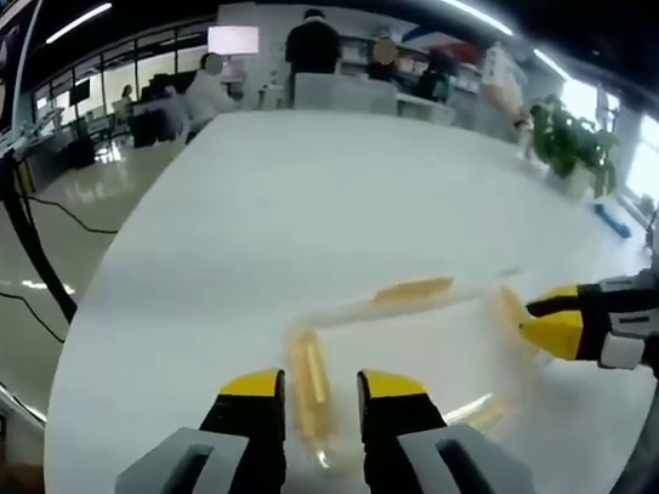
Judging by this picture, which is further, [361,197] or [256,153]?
[256,153]

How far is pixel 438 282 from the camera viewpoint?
0.700 feet

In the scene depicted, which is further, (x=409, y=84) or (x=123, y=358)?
(x=409, y=84)

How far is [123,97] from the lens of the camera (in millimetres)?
2513

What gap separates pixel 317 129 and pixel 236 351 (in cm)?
61.3

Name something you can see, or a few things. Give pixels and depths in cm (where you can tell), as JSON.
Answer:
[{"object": "short-end latch", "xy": [311, 361], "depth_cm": 15.2}, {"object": "clear plastic container", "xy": [410, 346]}, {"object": "potted plant", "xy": [568, 140]}, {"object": "white table", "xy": [325, 200], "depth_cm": 31.4}]

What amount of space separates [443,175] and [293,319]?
39.6 cm

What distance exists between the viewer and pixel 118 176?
2.196 m

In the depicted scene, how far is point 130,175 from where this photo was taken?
220.2 cm

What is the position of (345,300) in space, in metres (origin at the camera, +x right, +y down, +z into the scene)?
(0.012, 0.040, 0.194)

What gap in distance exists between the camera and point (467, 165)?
523 mm

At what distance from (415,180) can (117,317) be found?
43.0cm

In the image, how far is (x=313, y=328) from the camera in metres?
0.171

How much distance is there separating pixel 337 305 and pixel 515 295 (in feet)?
0.581

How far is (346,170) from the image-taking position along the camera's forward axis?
0.401 m

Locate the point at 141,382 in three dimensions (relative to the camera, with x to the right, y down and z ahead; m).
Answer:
(-0.123, 0.089, 0.119)

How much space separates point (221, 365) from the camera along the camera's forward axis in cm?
14.1

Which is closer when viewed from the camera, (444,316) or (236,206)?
(444,316)
